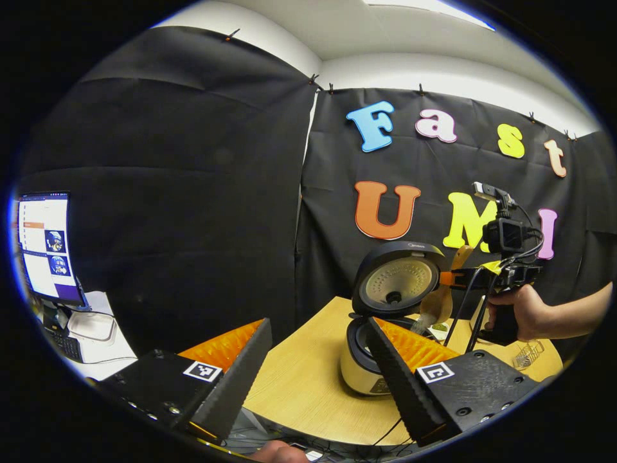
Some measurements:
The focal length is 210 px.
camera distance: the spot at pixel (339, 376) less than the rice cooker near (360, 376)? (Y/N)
N
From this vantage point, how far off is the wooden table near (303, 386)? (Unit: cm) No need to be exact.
35 cm
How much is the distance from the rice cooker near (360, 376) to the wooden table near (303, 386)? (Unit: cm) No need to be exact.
15 cm
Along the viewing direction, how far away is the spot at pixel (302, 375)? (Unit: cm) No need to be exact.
39 cm
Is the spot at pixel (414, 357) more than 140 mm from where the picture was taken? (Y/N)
N
